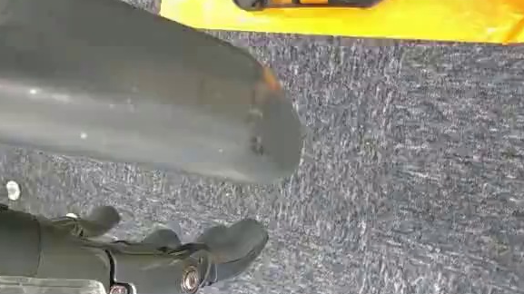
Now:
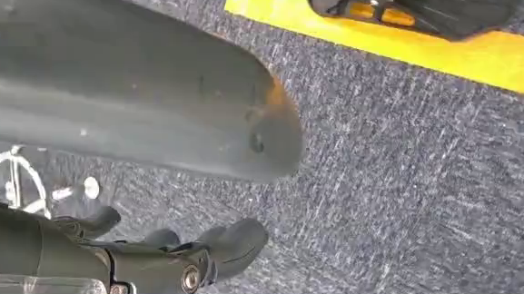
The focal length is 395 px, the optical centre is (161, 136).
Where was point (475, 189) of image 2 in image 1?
[417, 132]
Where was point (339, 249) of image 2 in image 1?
[318, 219]
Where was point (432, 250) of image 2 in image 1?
[397, 197]
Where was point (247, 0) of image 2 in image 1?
[179, 11]
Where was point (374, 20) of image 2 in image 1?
[294, 4]
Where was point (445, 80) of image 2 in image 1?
[367, 43]
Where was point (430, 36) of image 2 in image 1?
[345, 8]
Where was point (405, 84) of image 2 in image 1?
[335, 55]
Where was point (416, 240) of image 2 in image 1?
[381, 192]
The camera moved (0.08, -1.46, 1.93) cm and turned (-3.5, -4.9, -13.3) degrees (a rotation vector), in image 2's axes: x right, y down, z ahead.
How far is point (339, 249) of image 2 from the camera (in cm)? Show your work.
Match in image 1: (318, 219)
Lens distortion: small
With the camera's turn undone = (318, 219) rotated by (3.5, 4.9, 13.3) degrees = (334, 235)
Shift in y = 235 - 249 = -14 px
Pixels from centre = 235 - 136 = 99 px
Depth = (focal length · move down - pixels from centre · move ahead) / shift = (395 · (-1.46) - 99 · 1.93) / (-14) = (-576.7 - 191.07) / (-14) = -767.77 / (-14) = 54.8 cm
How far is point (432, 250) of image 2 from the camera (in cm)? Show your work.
Match in image 1: (397, 197)
Lens distortion: small
With the camera's turn undone = (397, 197) rotated by (3.5, 4.9, 13.3) degrees = (423, 234)
Shift in y = 234 - 250 = -16 px
Pixels from centre = 234 - 136 = 98 px
Depth = (focal length · move down - pixels from centre · move ahead) / shift = (395 · (-1.46) - 98 · 1.93) / (-16) = (-576.7 - 189.14) / (-16) = -765.84 / (-16) = 47.9 cm
